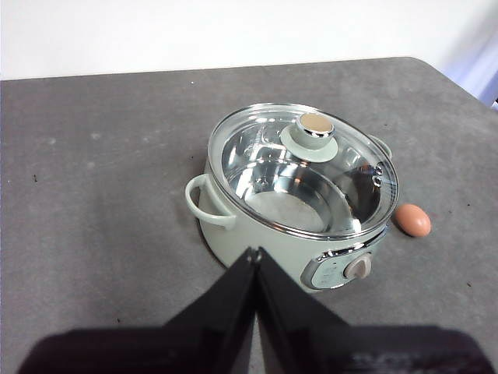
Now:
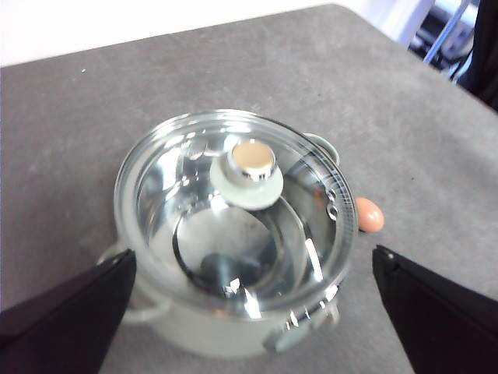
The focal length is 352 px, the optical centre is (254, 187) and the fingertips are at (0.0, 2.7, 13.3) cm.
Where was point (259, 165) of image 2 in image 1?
[320, 130]
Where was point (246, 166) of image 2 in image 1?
[310, 128]
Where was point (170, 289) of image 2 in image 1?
[239, 203]
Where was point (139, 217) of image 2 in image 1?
[224, 165]
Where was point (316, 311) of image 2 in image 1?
[351, 251]
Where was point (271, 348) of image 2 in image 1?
[309, 283]
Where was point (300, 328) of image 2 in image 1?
[335, 264]
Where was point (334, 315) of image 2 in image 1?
[366, 265]
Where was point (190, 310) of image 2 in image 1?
[252, 218]
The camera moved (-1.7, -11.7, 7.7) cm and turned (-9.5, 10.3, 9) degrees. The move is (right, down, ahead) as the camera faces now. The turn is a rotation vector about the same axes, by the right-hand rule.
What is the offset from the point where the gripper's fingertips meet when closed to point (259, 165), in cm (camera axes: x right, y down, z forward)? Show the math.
In image 1: (320, 130)
Lens distortion: small
With the camera's turn undone = (320, 130) rotated by (9.5, -10.3, -9) degrees = (243, 64)
Disparity in y = 64 - 165 = -101 px
Pixels from centre = 64 - 187 = -123 px
Depth = (focal length · move down - pixels from centre · move ahead) / disparity = (352 · (-11.7) - (-123) · 7.7) / (-101) = (-4118.4 - (-947.1)) / (-101) = -3171.3 / (-101) = 31.4 cm
Right of the camera = (x - centre x) · depth / focal length = (259 - 254) · 31.4 / 352 = 0.4 cm
Down from the camera = (y - centre y) · depth / focal length = (165 - 187) · 31.4 / 352 = -2.0 cm
From the fingertips = (right, down, depth) - fingertips = (0.4, -2.0, 31.4) - (0.0, 2.7, 13.3) = (0.4, -4.7, 18.1) cm
Would the fingertips close on that exact spot? no
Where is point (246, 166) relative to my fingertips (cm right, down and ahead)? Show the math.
In image 1: (310, 128)
Lens distortion: small
With the camera's turn undone = (310, 128) rotated by (9.5, -10.3, -9) degrees = (232, 63)
Disparity in y = 63 - 166 = -103 px
Pixels from centre = 63 - 187 = -124 px
Depth = (focal length · move down - pixels from centre · move ahead) / disparity = (352 · (-11.7) - (-124) · 7.7) / (-103) = (-4118.4 - (-954.8)) / (-103) = -3163.6 / (-103) = 30.7 cm
Right of the camera = (x - centre x) · depth / focal length = (246 - 254) · 30.7 / 352 = -0.7 cm
Down from the camera = (y - centre y) · depth / focal length = (166 - 187) · 30.7 / 352 = -1.8 cm
From the fingertips = (right, down, depth) - fingertips = (-0.7, -1.8, 30.7) - (0.0, 2.7, 13.3) = (-0.7, -4.5, 17.4) cm
Would the fingertips close on that exact spot? no
